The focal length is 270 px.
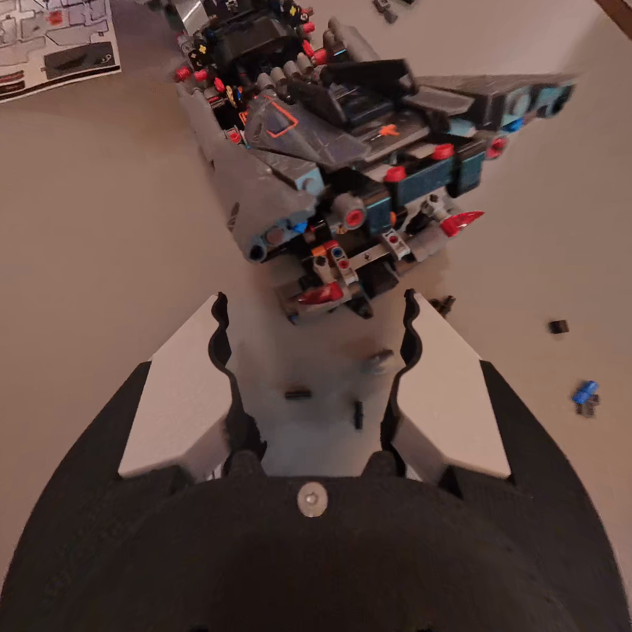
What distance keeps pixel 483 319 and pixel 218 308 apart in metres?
0.165

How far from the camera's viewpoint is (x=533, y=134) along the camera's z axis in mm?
196

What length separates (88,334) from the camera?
185 millimetres

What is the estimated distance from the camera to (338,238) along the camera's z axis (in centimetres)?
13.7

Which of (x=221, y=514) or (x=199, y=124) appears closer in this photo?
(x=221, y=514)

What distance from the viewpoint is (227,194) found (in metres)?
0.107

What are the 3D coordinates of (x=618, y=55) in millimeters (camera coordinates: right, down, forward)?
(232, -200, 203)

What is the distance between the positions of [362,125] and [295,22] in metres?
0.152

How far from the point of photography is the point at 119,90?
8.50 inches

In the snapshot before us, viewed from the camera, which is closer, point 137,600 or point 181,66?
point 137,600

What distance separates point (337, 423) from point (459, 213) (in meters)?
0.141

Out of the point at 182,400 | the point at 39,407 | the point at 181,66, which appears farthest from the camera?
the point at 181,66

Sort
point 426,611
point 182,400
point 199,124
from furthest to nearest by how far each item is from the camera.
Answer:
point 199,124
point 182,400
point 426,611

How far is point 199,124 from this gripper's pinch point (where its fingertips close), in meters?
0.119

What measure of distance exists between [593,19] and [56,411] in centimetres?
49.4

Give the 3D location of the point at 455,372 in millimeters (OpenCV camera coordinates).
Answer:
(43, 18, 83)

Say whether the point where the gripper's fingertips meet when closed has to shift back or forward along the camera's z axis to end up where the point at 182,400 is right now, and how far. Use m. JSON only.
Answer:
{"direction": "back", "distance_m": 0.080}

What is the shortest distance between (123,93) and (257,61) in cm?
13.5

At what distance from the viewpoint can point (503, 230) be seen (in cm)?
18.5

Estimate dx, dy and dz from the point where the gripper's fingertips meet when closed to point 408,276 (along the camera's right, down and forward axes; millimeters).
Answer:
(63, -12, 30)

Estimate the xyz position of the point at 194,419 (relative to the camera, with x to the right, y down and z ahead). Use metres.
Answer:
(-0.031, 0.026, 0.068)

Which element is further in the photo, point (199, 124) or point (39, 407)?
point (39, 407)

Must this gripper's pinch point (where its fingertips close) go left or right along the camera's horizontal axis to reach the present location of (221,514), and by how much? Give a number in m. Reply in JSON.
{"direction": "left", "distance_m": 0.017}

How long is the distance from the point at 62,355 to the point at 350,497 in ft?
0.741

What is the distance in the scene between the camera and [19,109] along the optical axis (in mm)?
216

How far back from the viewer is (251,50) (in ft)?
0.515

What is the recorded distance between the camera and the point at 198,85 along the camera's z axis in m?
0.180
